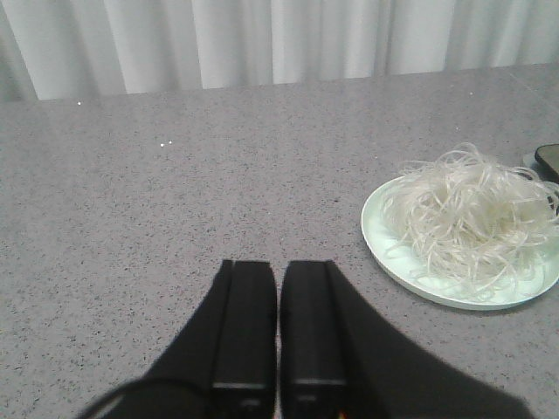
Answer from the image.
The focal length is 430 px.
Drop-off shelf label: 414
Q: From where this photo was taken, how far away is the spot at pixel (55, 201) in mm? No need to be exact. Format: JSON
A: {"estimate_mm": 521}
Q: Camera-to-spot at pixel (238, 246) range in mm? No need to be exact. Format: JSON
A: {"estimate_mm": 442}
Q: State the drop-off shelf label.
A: The drop-off shelf label is 414.
Q: Seen from the camera, which is farther off, the spot at pixel (196, 208) or the plate seen at (377, 234)? Format: JSON
A: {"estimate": "spot at pixel (196, 208)"}
Q: how far is the plate seen at (377, 234) from the spot at pixel (399, 382) in real life
Answer in mm. No need to be exact. Format: JSON
A: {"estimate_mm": 362}
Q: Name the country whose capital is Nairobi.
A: Kenya
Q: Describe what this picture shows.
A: A pale green plate heaped with thin white strands sits on a speckled grey surface, with dark gripper fingers in the foreground and a white ridged panel behind.
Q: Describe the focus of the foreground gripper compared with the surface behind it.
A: Gripper blurry, surface sharper
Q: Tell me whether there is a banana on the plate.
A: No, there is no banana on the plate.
